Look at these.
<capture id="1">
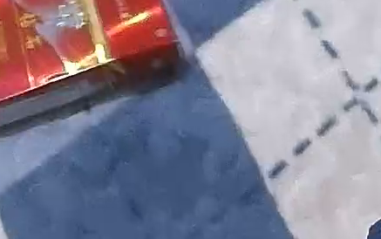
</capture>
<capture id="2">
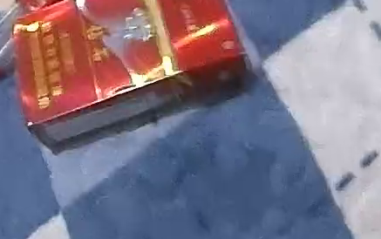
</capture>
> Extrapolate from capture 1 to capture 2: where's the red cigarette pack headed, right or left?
right
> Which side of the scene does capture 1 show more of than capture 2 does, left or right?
right
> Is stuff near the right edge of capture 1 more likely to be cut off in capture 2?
yes
